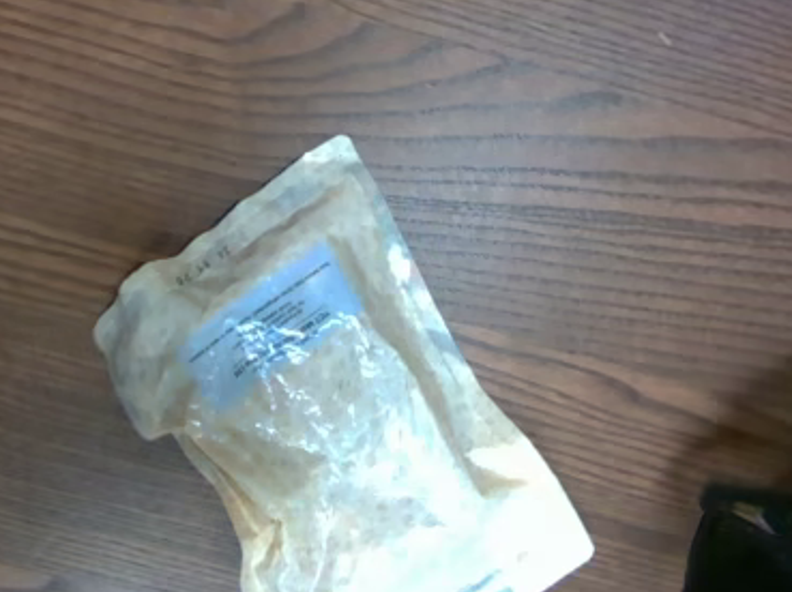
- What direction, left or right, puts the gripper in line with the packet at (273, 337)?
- Left.
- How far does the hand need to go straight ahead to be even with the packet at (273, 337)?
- 18.1 centimeters.
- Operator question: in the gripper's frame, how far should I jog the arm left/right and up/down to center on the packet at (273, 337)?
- Left 1.4 centimeters / down 6.6 centimeters.
